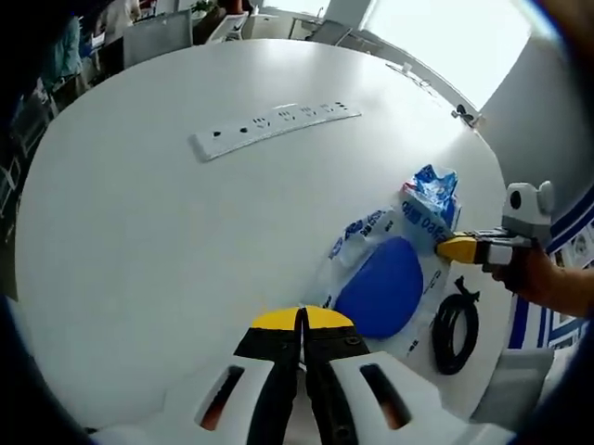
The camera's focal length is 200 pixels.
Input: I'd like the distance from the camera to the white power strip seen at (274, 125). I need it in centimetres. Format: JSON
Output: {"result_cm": 23.6}
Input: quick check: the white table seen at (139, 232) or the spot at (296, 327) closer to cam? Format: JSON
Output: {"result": "spot at (296, 327)"}
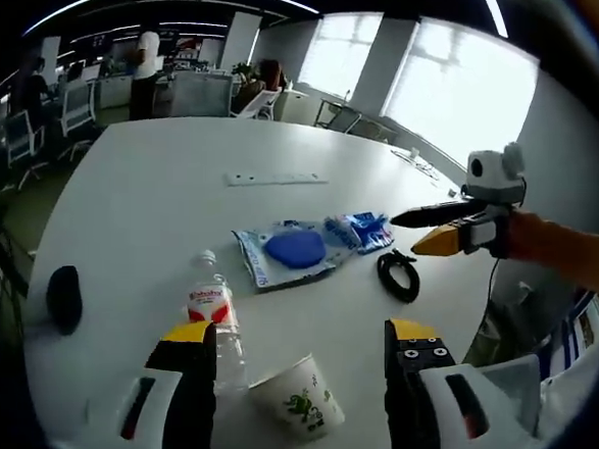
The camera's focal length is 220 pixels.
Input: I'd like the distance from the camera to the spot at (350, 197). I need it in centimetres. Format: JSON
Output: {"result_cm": 58.9}
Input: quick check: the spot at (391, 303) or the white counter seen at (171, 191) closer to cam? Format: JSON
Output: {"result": "spot at (391, 303)"}
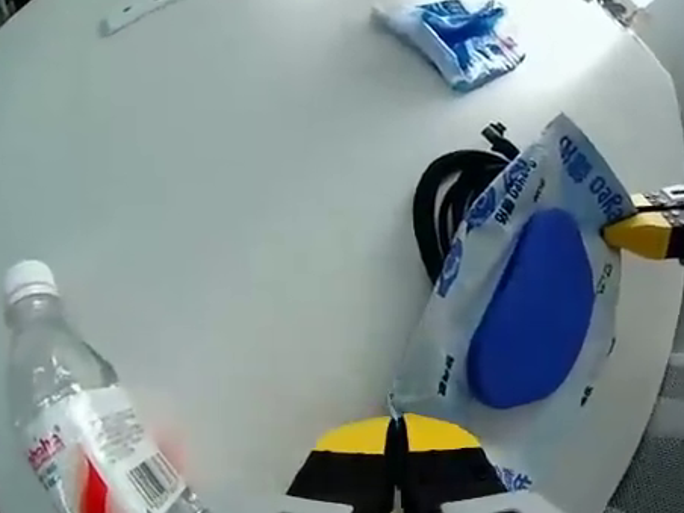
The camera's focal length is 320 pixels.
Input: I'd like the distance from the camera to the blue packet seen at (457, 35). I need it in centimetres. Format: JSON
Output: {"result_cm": 20.0}
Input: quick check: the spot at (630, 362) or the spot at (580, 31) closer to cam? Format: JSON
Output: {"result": "spot at (630, 362)"}
